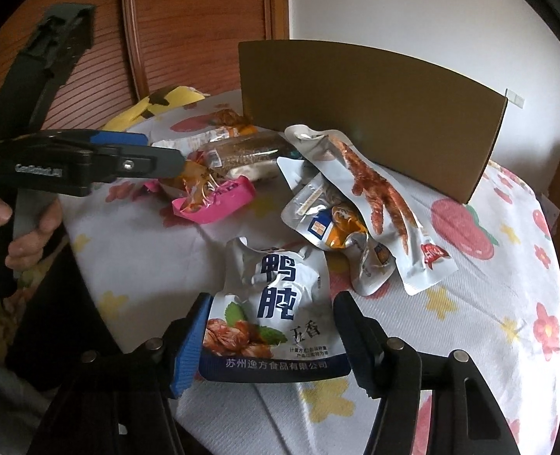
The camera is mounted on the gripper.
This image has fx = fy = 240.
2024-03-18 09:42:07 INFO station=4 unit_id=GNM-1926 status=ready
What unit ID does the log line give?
GNM-1926
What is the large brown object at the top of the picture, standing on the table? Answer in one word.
Box
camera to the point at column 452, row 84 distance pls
14 cm.
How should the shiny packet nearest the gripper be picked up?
Grip it gently across its sides so the wrapper doesn't tear and the contents aren't crushed.
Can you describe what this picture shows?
A gripper reaches toward a shiny packet on a table with a fruit-patterned cover, with more packets and a brown box behind it and another gripper-like device held at the left.
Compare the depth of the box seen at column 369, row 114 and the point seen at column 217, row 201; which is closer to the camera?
The point seen at column 217, row 201.
